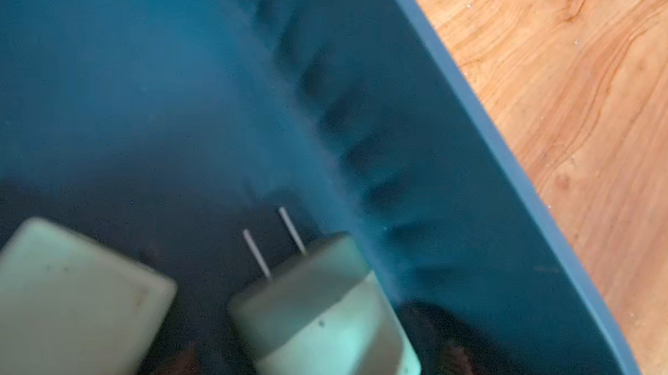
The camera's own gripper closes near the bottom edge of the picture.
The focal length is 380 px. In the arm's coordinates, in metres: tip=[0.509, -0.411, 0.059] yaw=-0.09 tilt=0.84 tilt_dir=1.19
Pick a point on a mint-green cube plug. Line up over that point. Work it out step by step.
Mint-green cube plug: pixel (331, 339)
Going straight down, the gripper lands at: (310, 361)
Error right in the image ~ 0.007 m
Error up in the image ~ 0.005 m
Image right, in the arm's axes = (cos(yaw), sin(yaw)) = (cos(-0.09), sin(-0.09)) = (0.996, -0.090)
Image up, in the arm's axes = (-sin(yaw), cos(yaw)) = (0.090, 0.996)
Move = error right * image right + error up * image up = 0.007 * (0.996, -0.090) + 0.005 * (0.090, 0.996) = (0.007, 0.004) m
New position = tip + move = (0.509, -0.411) + (0.007, 0.004) = (0.516, -0.407) m
Length of the move = sqrt(0.007**2 + 0.004**2) = 0.008 m
Lined up to begin with (within 0.02 m)? 0.008 < 0.02, so yes
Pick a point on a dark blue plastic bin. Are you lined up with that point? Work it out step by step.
Dark blue plastic bin: pixel (296, 32)
Going straight down, the gripper lands at: (310, 361)
Error right in the image ~ -0.003 m
Error up in the image ~ 0.100 m
Image right, in the arm's axes = (cos(yaw), sin(yaw)) = (cos(-0.09), sin(-0.09)) = (0.996, -0.090)
Image up, in the arm's axes = (-sin(yaw), cos(yaw)) = (0.090, 0.996)
Move = error right * image right + error up * image up = -0.003 * (0.996, -0.090) + 0.100 * (0.090, 0.996) = (0.006, 0.100) m
New position = tip + move = (0.509, -0.411) + (0.006, 0.100) = (0.515, -0.311) m
Length of the move = sqrt(0.006**2 + 0.100**2) = 0.100 m
Lined up (within 0.02 m)? 0.100 >= 0.02, so no
